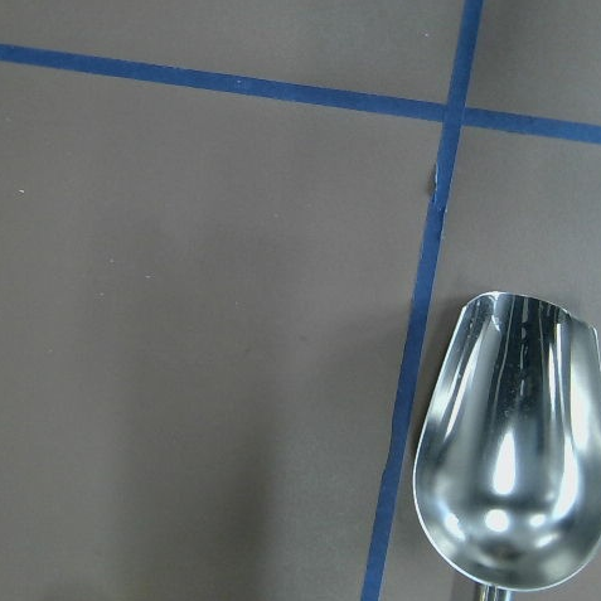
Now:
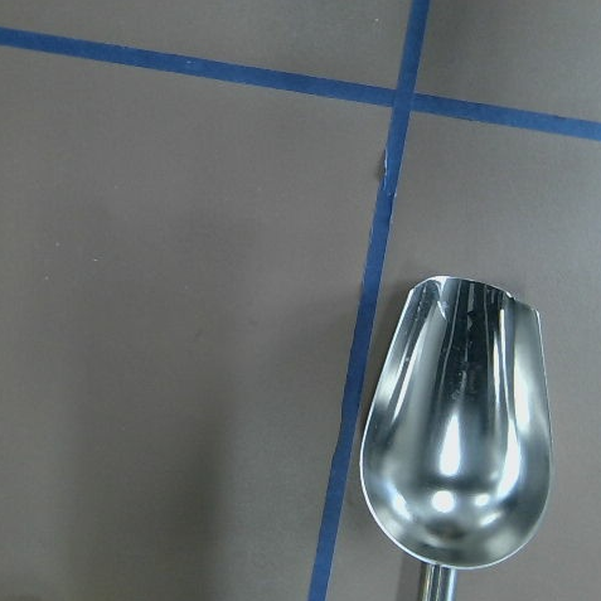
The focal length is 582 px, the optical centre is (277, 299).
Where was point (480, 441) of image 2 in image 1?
[536, 460]
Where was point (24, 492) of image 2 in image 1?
[79, 502]
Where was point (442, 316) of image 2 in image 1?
[496, 332]
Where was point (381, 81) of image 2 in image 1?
[431, 96]
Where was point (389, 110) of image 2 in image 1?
[440, 125]
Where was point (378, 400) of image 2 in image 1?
[431, 417]
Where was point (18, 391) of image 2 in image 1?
[73, 404]
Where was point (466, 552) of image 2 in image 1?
[522, 573]
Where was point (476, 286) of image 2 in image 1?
[531, 301]
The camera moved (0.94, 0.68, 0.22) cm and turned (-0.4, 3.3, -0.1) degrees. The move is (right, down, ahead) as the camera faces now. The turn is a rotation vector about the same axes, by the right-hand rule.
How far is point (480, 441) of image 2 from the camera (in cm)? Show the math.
Match in image 1: (536, 460)
Lens distortion: small
Corrected for the turn = (536, 460) rotated by (0.4, -3.3, 0.1) degrees = (496, 452)
Disparity in x = 496 - 480 = 16 px
Pixels from centre = 496 - 277 = 219 px
Depth = (focal length * move right - pixels from centre * move ahead) / disparity = (582 * 0.94 - 219 * 0.22) / 16 = (547.08 - 48.18) / 16 = 498.9 / 16 = 31.2 cm
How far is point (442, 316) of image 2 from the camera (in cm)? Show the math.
Match in image 1: (496, 332)
Lens distortion: small
Corrected for the turn = (496, 332) rotated by (0.4, -3.3, 0.1) degrees = (458, 328)
Disparity in x = 458 - 442 = 16 px
Pixels from centre = 458 - 277 = 181 px
Depth = (focal length * move right - pixels from centre * move ahead) / disparity = (582 * 0.94 - 181 * 0.22) / 16 = (547.08 - 39.82) / 16 = 507.26 / 16 = 31.7 cm
